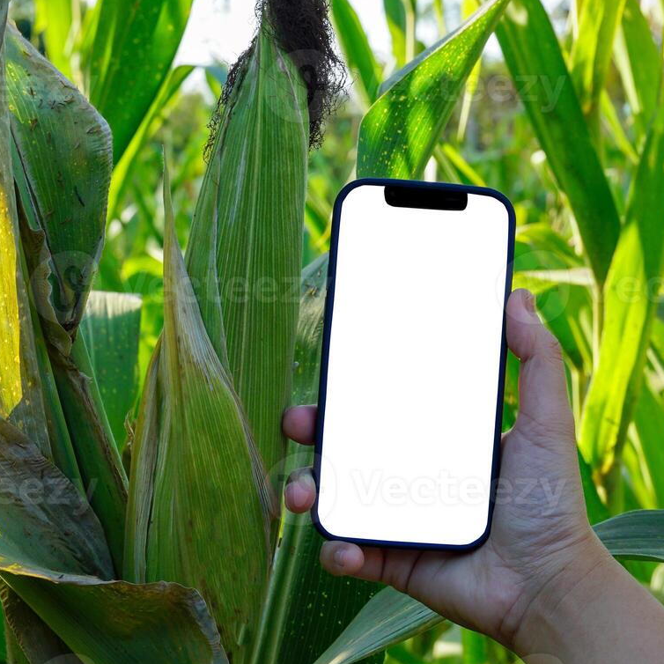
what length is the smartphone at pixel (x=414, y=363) 6.1 in
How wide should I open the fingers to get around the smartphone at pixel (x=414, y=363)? 3.0 in
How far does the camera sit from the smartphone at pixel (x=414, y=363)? 21.0 in
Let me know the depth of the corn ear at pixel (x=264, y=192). 18.4 in
